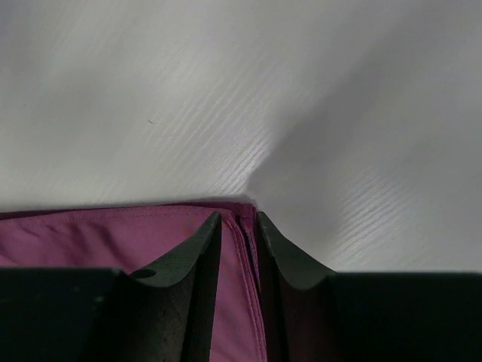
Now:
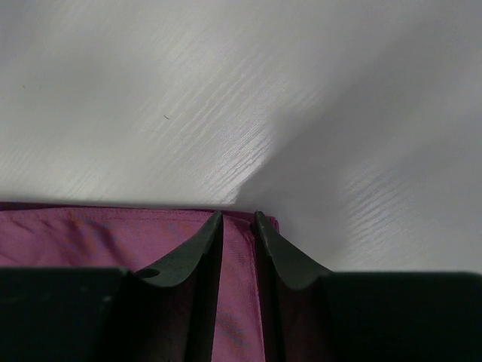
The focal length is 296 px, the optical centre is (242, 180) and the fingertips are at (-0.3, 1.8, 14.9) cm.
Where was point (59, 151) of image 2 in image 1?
[59, 160]
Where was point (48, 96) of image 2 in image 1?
[47, 113]
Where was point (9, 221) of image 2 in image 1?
[18, 228]
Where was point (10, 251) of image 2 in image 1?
[19, 256]
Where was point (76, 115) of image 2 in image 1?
[73, 127]
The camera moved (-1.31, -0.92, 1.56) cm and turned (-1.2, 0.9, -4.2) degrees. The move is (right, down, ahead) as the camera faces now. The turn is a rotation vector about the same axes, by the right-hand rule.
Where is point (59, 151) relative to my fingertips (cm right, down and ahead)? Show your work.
In image 1: (59, 160)
Lens distortion: small
With the camera's turn undone = (59, 160) rotated by (1.2, -0.9, 4.2) degrees = (54, 140)
Parallax in y = 140 - 151 = -11 px
Pixels from centre = 140 - 180 = -40 px
Depth = (focal length * move down - pixels from centre * move ahead) / parallax = (296 * (-0.92) - (-40) * 1.56) / (-11) = (-272.32 - (-62.4)) / (-11) = -209.92 / (-11) = 19.1 cm
Right of the camera = (x - centre x) * depth / focal length = (59 - 242) * 19.1 / 296 = -11.8 cm
Down from the camera = (y - centre y) * depth / focal length = (151 - 180) * 19.1 / 296 = -1.9 cm
From the fingertips = (right, down, depth) - fingertips = (-11.8, -1.9, 19.1) - (-0.3, 1.8, 14.9) = (-11.5, -3.7, 4.2) cm
Is that point where the fingertips would close? no
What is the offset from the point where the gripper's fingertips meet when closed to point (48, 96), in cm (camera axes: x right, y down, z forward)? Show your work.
In image 1: (47, 113)
Lens distortion: small
With the camera's turn undone = (47, 113) rotated by (1.2, -0.9, 4.2) degrees = (45, 91)
Parallax in y = 91 - 96 = -5 px, too small to triangulate
Estimated depth: about 17.6 cm
Right of the camera: about -11.7 cm
Down from the camera: about -5.0 cm
From the fingertips = (right, down, depth) - fingertips = (-11.7, -5.0, 17.6) - (-0.3, 1.8, 14.9) = (-11.4, -6.8, 2.7) cm
Is that point where the fingertips would close? no
